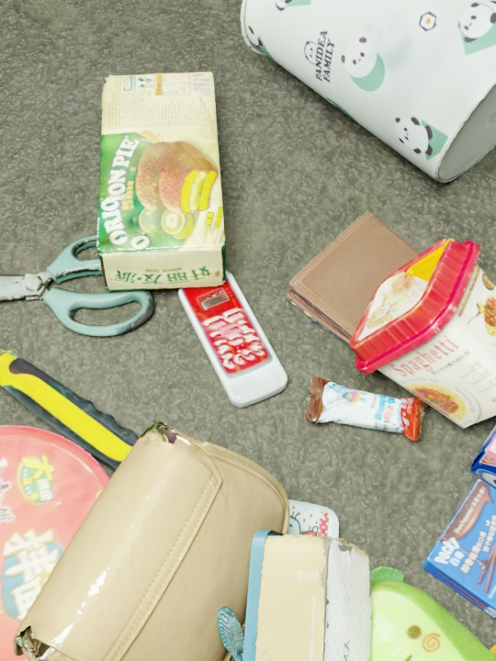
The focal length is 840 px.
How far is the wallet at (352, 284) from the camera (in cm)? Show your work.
Endpoints: (385, 223), (311, 317)
True size ~ 11.2 cm
Apparent size = sqrt((385 - 311)**2 + (317 - 223)**2) = 120 px
Depth = focal length * true size / apparent size = 840 * 11.2 / 120 = 78.4 cm
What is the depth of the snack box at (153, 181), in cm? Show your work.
Endpoints: (154, 74), (162, 289)
True size ~ 20.9 cm
Apparent size = sqrt((162 - 154)**2 + (289 - 74)**2) = 215 px
Depth = focal length * true size / apparent size = 840 * 20.9 / 215 = 81.7 cm
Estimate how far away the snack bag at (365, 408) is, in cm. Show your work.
Endpoints: (307, 399), (422, 420)
True size ~ 10.1 cm
Apparent size = sqrt((422 - 307)**2 + (420 - 399)**2) = 117 px
Depth = focal length * true size / apparent size = 840 * 10.1 / 117 = 72.5 cm
